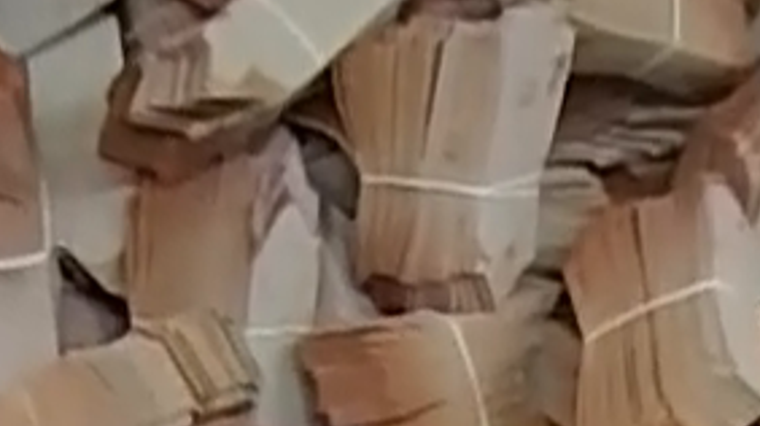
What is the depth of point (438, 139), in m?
0.61
